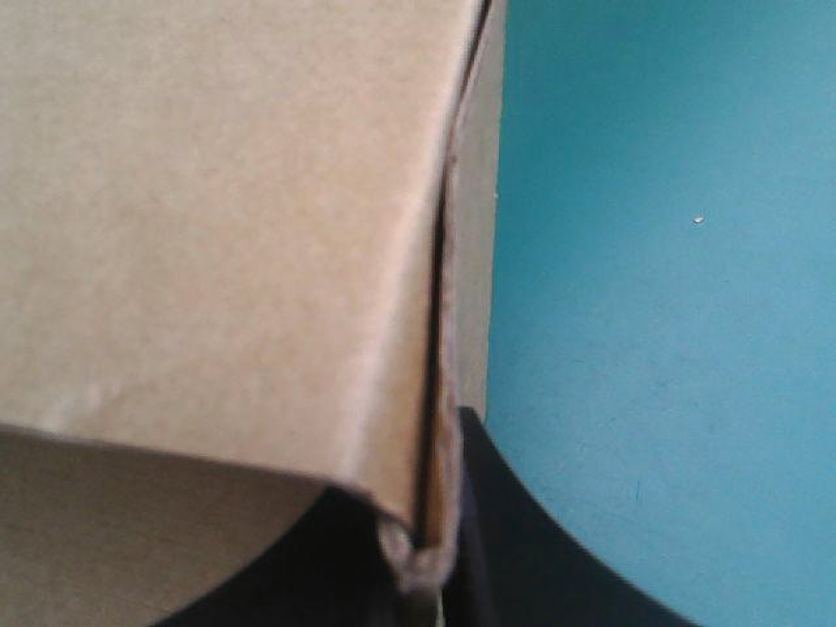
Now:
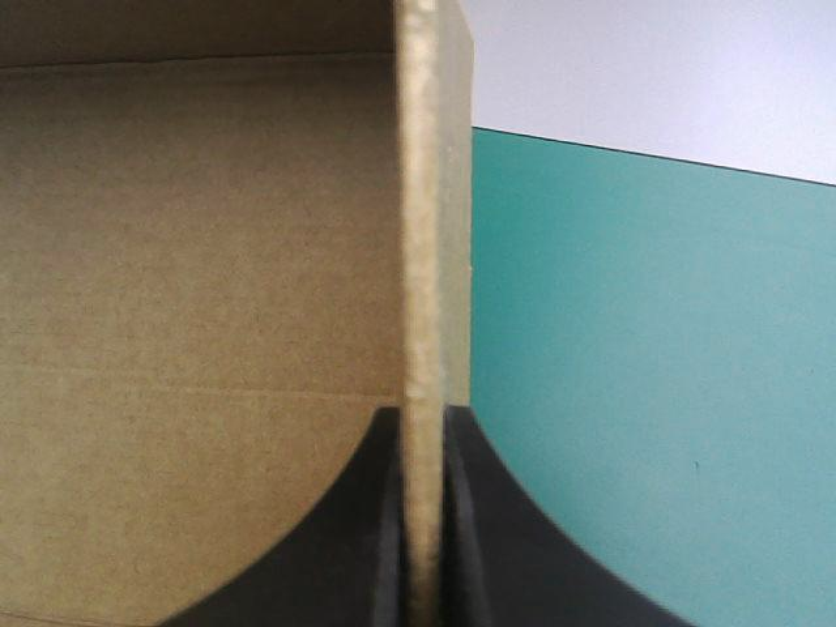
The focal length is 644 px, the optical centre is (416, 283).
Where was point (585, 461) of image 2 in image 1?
[803, 240]
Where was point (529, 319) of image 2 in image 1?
[759, 47]
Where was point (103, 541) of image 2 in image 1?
out of view
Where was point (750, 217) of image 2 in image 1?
out of view
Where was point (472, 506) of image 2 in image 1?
on the gripper
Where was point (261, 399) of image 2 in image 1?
out of view
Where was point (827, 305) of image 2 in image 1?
out of view
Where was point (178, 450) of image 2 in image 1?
out of view
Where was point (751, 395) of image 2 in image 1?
out of view
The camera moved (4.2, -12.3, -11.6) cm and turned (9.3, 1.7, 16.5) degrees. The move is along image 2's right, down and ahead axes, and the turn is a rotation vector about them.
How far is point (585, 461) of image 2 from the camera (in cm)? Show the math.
Same point in image 1: (803, 240)
Lens distortion: small
Without the rotation = (803, 240) rotated by (-9.3, -1.7, -16.5) degrees = (761, 240)
Shift in y = 240 − 461 = -221 px
Pixels from centre = 240 − 283 = -43 px
Depth = (focal length × move down − pixels from centre × move ahead) / shift = (644 × (-12.3) − (-43) × (-11.6)) / (-221) = (-7921.2 − 498.8) / (-221) = -8420 / (-221) = 38.1 cm
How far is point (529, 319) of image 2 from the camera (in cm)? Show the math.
Same point in image 1: (759, 47)
Lens distortion: small
Without the rotation = (759, 47) rotated by (-9.3, -1.7, -16.5) degrees = (657, 83)
Shift in y = 83 − 319 = -236 px
Pixels from centre = 83 − 283 = -200 px
Depth = (focal length × move down − pixels from centre × move ahead) / shift = (644 × (-12.3) − (-200) × (-11.6)) / (-236) = (-7921.2 − 2320) / (-236) = -10241.2 / (-236) = 43.4 cm
